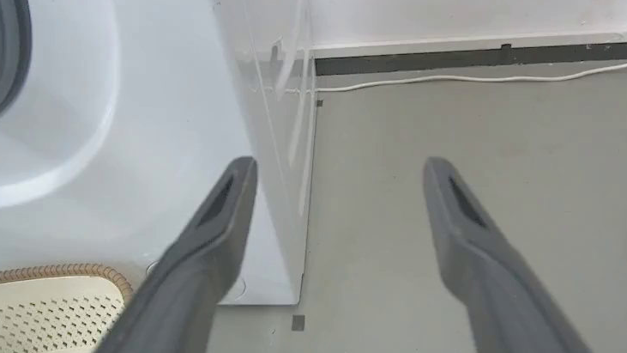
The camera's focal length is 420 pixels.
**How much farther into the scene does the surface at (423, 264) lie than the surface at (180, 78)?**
0.293 m

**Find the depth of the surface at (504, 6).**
0.768 m

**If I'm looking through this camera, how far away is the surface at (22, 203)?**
0.417 m

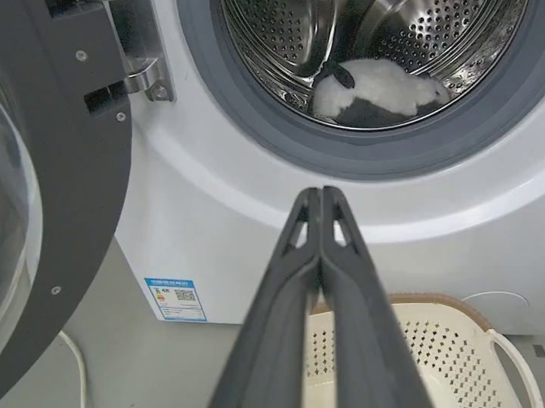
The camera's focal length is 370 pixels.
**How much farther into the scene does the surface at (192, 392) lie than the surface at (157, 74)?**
0.195 m

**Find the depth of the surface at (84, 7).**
0.300 m

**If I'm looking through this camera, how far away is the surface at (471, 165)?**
0.376 m

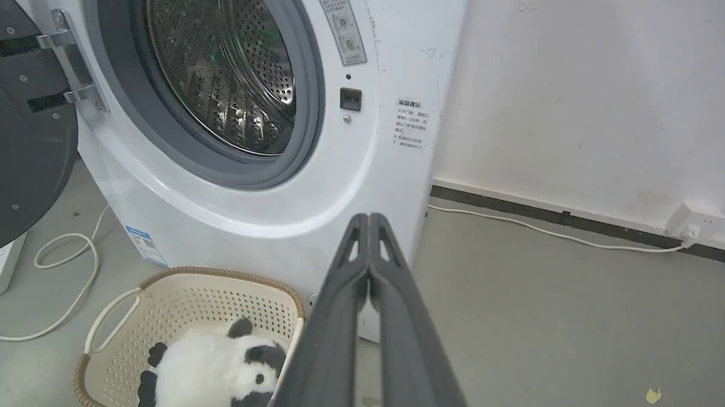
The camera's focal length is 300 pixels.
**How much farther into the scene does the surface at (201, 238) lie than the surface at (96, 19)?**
0.152 m

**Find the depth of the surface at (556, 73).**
0.676 m

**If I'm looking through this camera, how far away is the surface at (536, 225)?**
0.867 m

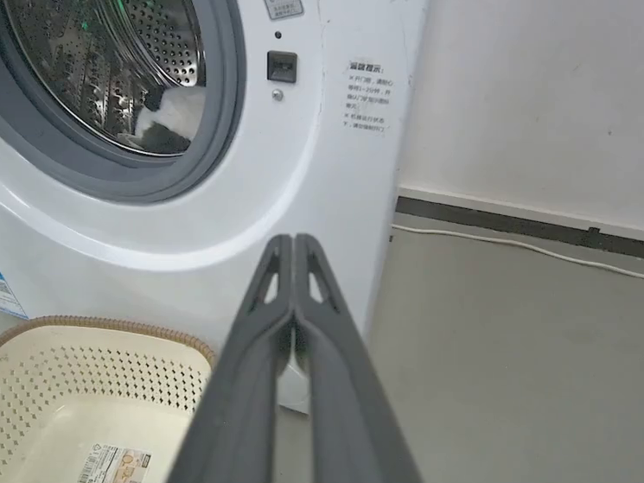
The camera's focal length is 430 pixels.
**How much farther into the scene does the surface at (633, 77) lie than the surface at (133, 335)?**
0.192 m

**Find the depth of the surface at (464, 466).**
0.581 m

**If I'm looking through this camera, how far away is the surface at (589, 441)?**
0.617 m

